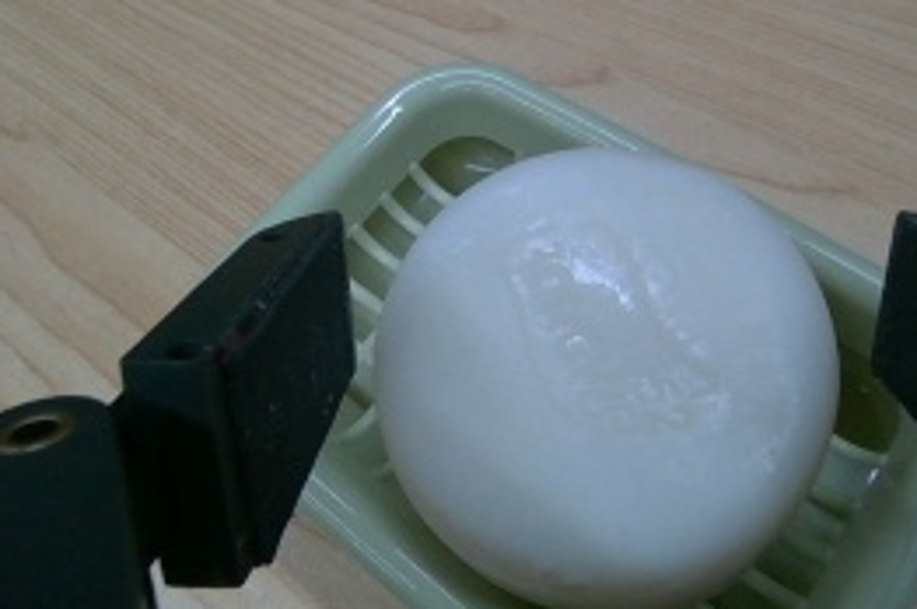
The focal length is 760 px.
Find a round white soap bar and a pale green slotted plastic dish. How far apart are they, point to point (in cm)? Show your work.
Round white soap bar: pixel (607, 341), depth ≈ 10.1 cm
Pale green slotted plastic dish: pixel (824, 596), depth ≈ 10.7 cm
Gap in the image plane ≈ 4.8 cm
Depth gap = 10.7 - 10.1 = 0.6 cm
Total distance = √(gap in the image plane² + depth gap²) = √(4.8² + 0.6²) = 4.8 cm
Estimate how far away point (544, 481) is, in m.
0.094
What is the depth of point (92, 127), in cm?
19.8
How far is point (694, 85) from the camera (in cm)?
18.7
